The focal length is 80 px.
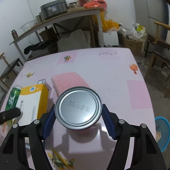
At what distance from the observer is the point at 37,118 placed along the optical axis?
11.1cm

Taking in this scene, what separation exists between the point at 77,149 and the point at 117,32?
1.660 metres

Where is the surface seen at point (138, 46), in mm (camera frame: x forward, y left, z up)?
(935, -840, 602)

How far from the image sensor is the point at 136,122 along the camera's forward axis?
0.143 metres

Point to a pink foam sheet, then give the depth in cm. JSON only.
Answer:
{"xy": [68, 81], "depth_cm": 20.8}

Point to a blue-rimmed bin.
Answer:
(166, 132)

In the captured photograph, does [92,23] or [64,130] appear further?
[92,23]

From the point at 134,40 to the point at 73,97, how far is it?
130.2cm

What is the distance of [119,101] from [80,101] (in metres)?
0.129

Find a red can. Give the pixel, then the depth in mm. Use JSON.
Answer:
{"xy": [78, 106], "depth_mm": 100}

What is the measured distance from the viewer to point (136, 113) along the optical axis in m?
0.159

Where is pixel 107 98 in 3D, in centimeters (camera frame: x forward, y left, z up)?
(20.2, -5.9, -3.5)

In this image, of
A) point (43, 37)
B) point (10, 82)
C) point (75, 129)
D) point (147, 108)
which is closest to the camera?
point (75, 129)

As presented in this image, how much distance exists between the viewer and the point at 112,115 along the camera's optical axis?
0.088 m

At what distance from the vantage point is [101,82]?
239 mm

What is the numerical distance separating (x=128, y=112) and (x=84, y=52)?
0.331 metres

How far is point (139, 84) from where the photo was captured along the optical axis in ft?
0.686

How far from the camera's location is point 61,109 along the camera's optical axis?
0.098 meters

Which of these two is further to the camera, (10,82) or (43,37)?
(43,37)

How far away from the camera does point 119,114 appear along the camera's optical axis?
0.550ft
